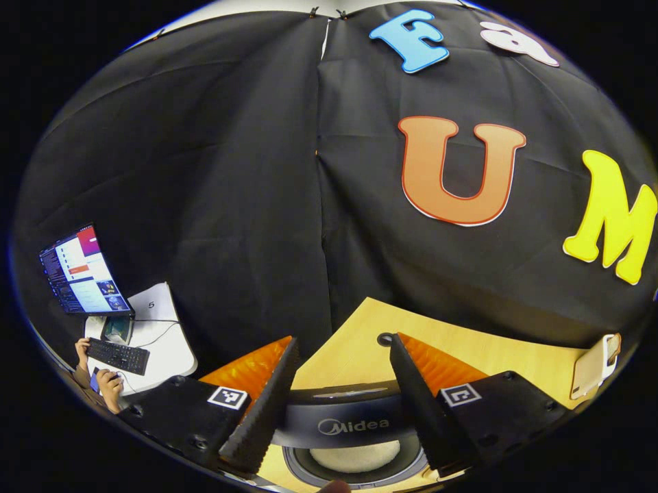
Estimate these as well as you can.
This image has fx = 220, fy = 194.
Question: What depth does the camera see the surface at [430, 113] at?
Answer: 15.6 inches.

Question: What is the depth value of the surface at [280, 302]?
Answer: 32.8 inches.

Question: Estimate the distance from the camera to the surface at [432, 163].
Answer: 17.6 inches.

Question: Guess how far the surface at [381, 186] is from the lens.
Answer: 21.8 inches.

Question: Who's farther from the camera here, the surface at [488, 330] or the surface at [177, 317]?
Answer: The surface at [177, 317].

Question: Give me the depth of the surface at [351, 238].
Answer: 27.6 inches.

